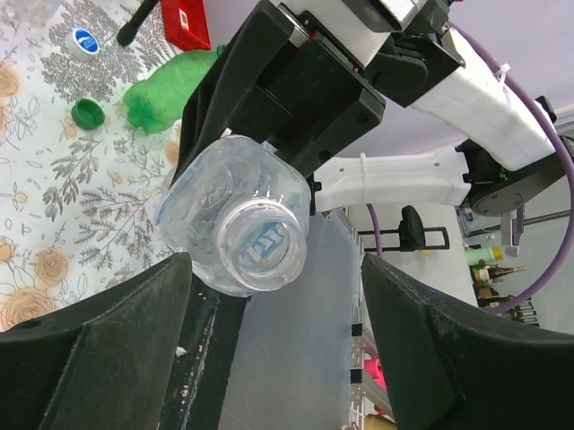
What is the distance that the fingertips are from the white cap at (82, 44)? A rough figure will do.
37 cm

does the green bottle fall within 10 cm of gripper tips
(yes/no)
no

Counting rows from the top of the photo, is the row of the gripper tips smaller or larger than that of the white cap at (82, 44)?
larger

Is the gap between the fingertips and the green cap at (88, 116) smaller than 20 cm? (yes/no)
no

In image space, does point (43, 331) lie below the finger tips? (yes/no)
yes

